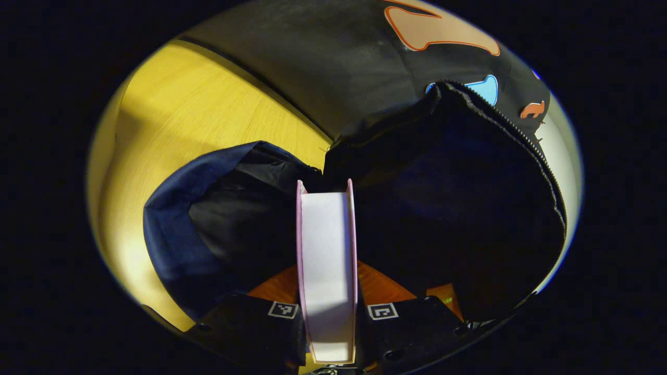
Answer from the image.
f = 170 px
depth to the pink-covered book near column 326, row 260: 8.6 centimetres
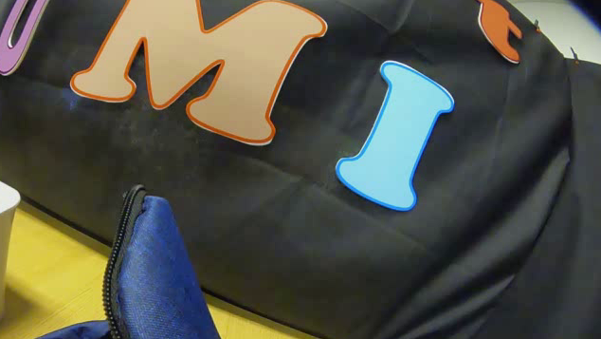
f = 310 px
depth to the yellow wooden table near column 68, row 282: 37.1 centimetres
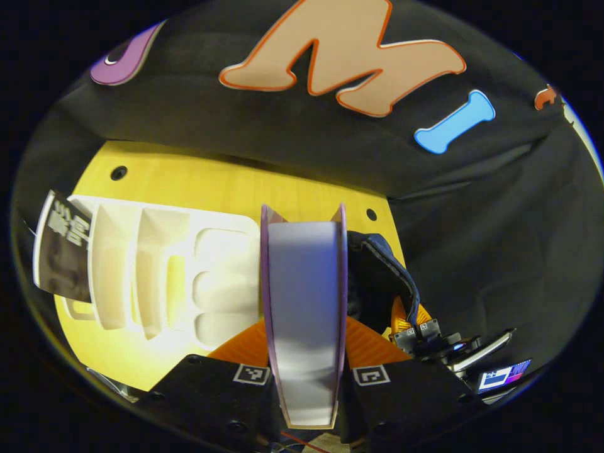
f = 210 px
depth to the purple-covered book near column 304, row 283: 8.2 centimetres
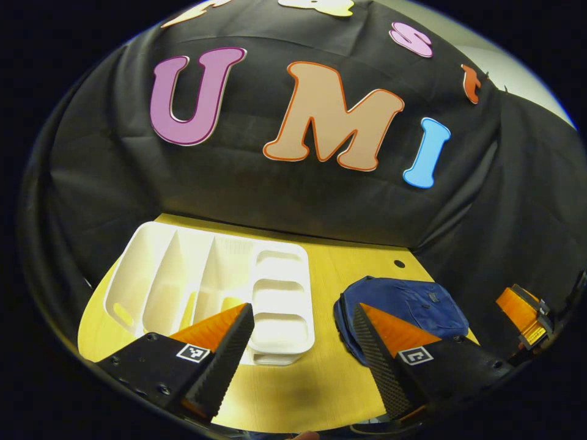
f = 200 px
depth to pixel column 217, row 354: 7.0 centimetres
